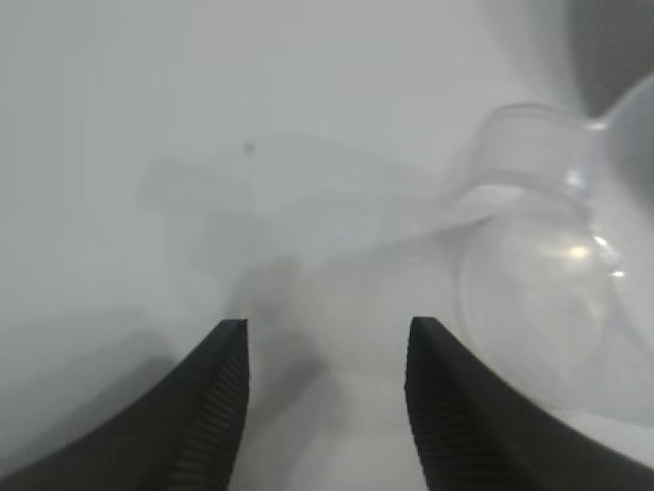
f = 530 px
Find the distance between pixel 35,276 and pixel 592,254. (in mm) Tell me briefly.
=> About 193 millimetres.
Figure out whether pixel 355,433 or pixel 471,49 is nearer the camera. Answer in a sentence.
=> Pretty sure it's pixel 355,433.
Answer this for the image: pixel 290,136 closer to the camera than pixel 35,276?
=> no
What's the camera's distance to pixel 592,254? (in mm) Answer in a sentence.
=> Pixel 592,254 sits about 201 millimetres away.
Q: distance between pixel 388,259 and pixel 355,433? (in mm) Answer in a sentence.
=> I get 59 millimetres.
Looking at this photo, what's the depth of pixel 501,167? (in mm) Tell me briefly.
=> Close to 203 millimetres.
